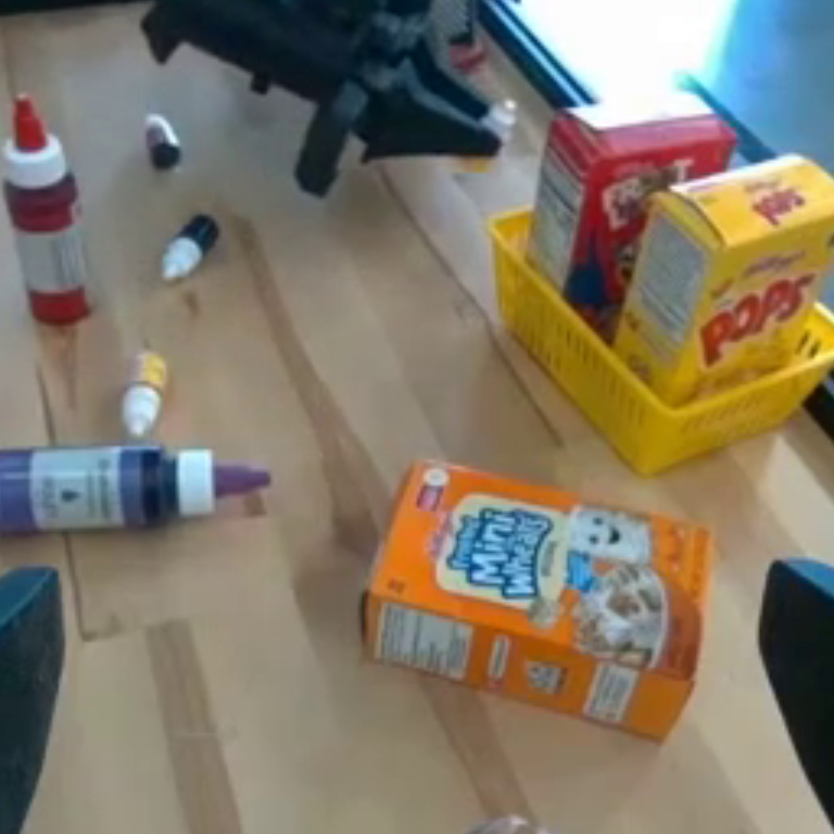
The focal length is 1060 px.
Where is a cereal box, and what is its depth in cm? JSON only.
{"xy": [535, 591], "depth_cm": 39.0}
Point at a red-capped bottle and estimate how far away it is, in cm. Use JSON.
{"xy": [37, 171], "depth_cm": 48.9}
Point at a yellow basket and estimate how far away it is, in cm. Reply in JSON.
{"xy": [659, 431], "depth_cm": 45.9}
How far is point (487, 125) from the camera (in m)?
0.620
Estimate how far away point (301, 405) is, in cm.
51.5
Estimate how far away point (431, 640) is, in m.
0.398
